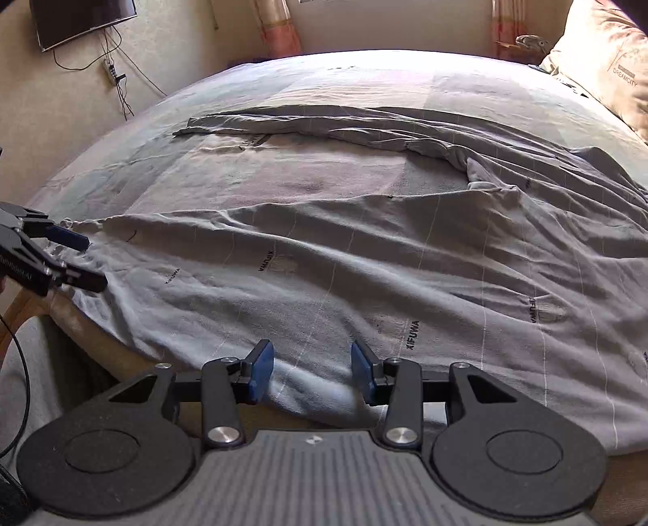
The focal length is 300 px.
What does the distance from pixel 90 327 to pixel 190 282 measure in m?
0.122

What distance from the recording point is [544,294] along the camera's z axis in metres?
0.157

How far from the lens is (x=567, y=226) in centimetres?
18.5

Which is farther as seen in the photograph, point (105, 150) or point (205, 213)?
point (105, 150)

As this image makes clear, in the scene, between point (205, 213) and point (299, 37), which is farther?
point (299, 37)

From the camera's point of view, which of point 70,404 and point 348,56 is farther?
point 348,56

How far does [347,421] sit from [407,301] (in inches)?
3.15

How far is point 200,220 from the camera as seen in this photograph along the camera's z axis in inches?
10.93

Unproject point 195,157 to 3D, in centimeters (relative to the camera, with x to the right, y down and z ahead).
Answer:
(-18.2, -18.7, 41.7)

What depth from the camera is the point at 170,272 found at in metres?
0.246

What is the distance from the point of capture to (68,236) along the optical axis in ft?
0.824

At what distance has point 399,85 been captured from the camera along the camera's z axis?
53.3 centimetres

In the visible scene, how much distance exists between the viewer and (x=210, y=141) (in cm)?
45.2

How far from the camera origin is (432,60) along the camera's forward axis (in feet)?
2.530

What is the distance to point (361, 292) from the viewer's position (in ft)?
0.621

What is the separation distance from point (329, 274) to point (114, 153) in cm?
75.3

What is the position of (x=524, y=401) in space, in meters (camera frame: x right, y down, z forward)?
(0.055, 0.032, 0.059)

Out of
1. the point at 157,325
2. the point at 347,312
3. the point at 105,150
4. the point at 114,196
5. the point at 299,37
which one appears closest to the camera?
the point at 347,312

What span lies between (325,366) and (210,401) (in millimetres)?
99

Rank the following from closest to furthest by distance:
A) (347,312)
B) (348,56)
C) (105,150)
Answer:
(347,312), (105,150), (348,56)

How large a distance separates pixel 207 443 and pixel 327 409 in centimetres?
10.2

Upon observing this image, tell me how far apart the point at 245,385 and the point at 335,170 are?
0.270 metres

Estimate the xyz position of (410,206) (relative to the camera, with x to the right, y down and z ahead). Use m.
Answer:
(0.077, -0.057, 0.226)
